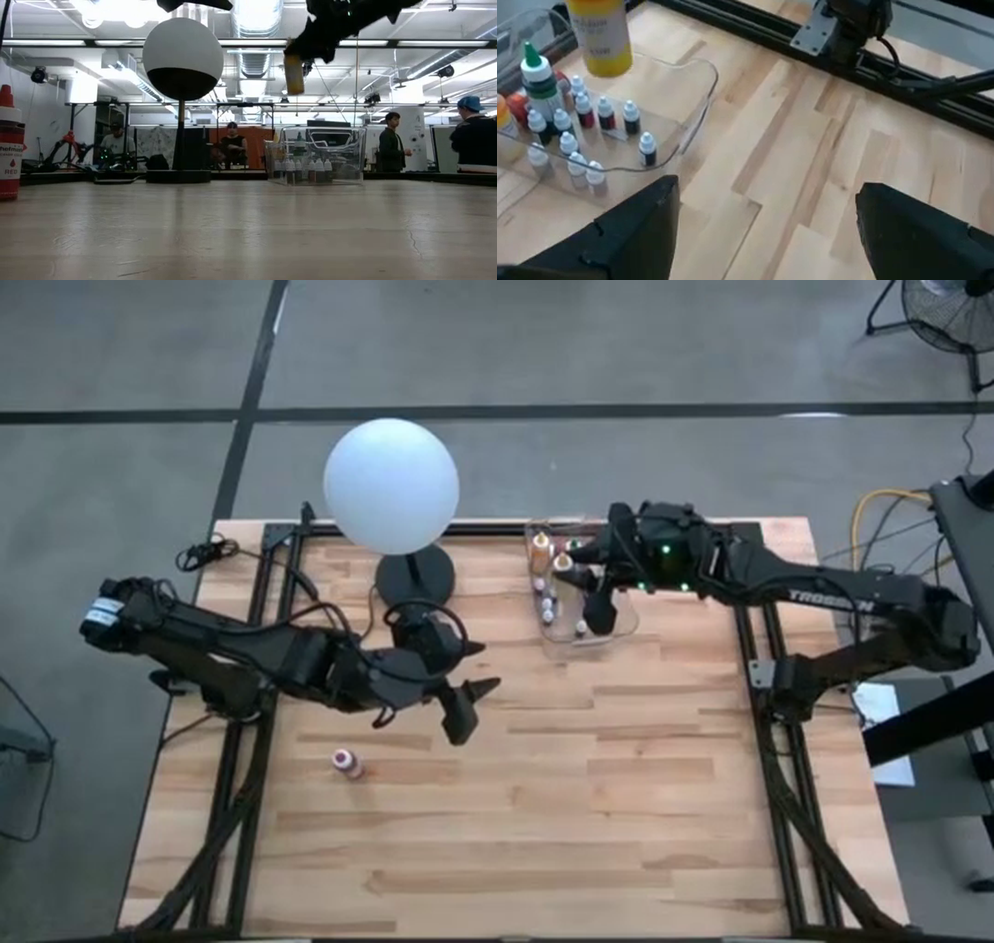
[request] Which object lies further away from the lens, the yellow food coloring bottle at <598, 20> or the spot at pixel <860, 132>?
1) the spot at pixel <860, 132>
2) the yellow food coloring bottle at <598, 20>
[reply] 1
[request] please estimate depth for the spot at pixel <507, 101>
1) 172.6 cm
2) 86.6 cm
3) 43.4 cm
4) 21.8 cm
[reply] 3
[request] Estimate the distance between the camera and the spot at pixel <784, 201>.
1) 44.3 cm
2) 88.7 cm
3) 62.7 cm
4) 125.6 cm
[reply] 1
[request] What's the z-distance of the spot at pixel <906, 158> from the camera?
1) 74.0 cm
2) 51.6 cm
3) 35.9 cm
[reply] 2
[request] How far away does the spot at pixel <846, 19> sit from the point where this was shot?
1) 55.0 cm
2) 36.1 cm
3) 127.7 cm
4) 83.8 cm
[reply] 1
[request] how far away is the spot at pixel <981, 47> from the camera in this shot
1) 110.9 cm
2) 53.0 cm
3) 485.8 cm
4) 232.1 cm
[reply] 4
